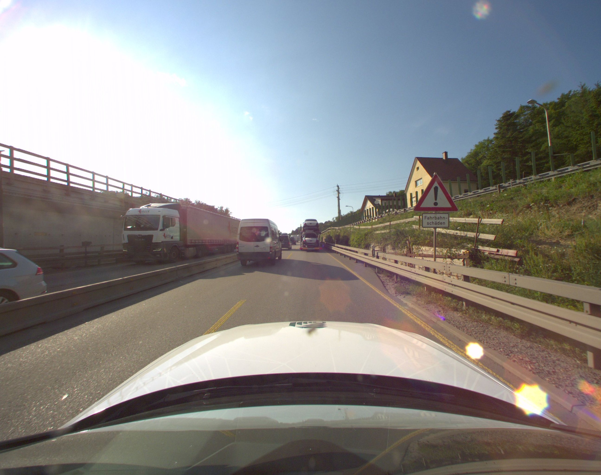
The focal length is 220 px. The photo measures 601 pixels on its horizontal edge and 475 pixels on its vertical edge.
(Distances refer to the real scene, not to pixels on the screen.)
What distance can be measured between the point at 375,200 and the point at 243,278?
172 ft

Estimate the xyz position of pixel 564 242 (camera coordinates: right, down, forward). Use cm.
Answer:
(679, 17, 587)

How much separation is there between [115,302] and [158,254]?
9034mm

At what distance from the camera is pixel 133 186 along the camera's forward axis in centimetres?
1961

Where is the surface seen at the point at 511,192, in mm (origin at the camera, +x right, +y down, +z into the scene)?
(11025, -2278, 11995)

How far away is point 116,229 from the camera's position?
19.2 m

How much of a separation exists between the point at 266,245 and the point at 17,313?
8176mm

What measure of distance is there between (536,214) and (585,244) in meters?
3.45

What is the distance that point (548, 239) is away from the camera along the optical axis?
20.7ft

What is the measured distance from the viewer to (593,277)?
4552 mm

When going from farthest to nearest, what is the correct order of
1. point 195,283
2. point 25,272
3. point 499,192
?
point 499,192
point 195,283
point 25,272

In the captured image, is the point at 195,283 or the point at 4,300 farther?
the point at 195,283

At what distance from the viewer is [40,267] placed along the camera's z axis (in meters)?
4.89

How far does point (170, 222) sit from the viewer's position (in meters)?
14.1

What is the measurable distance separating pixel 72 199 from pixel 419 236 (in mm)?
20943

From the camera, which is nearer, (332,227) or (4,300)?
(4,300)

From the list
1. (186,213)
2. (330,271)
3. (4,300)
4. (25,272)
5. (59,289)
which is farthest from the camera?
(186,213)

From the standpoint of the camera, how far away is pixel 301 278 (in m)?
8.61

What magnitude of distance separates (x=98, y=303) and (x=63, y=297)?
78 cm

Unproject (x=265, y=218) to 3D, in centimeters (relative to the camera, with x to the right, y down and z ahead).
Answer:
(-203, -88, 1156)

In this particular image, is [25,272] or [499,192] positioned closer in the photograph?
[25,272]

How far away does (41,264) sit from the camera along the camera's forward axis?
4951mm

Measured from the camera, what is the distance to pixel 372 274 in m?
9.37
